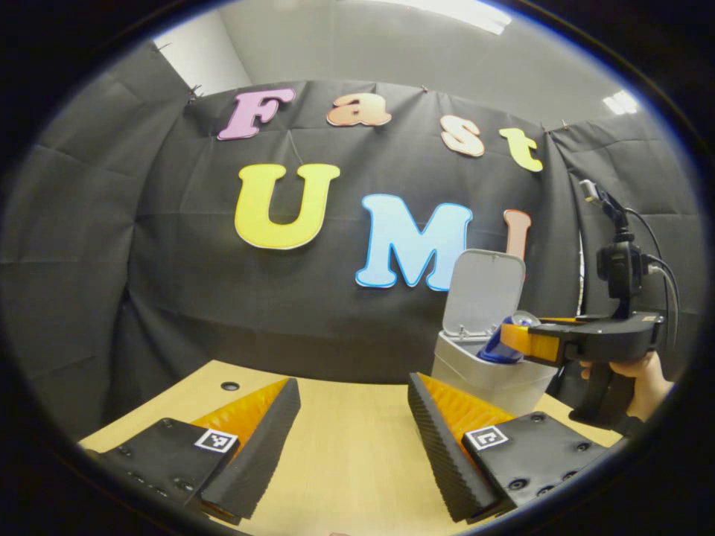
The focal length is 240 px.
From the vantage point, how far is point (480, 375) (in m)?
0.282

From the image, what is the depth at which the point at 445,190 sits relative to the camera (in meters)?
0.807

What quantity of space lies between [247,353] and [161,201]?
0.773 m

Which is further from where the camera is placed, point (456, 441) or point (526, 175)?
point (526, 175)

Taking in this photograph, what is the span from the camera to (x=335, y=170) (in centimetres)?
77.6

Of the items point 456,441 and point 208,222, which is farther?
point 208,222

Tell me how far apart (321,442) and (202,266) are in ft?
2.360

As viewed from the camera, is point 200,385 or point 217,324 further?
point 217,324

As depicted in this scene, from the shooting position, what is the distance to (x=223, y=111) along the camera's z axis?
76.0cm

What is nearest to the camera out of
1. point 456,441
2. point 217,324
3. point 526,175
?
point 456,441

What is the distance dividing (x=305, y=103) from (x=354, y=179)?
521 millimetres

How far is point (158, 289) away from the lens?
0.677m

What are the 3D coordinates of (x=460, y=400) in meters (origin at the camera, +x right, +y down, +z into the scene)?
(0.055, 0.078, 0.098)

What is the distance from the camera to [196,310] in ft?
2.293

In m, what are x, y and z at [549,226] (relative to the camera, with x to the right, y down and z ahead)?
(0.913, -0.231, 0.848)

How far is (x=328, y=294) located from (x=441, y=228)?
0.458 metres

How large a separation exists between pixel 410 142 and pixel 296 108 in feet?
1.707

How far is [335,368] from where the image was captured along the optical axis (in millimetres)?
742

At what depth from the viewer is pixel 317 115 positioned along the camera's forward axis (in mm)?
788

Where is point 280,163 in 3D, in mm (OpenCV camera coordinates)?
(-278, -436, 762)

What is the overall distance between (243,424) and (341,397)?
653 mm

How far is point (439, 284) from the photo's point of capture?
0.762 metres

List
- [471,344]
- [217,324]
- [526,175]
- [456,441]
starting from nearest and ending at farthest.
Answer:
[456,441], [471,344], [217,324], [526,175]
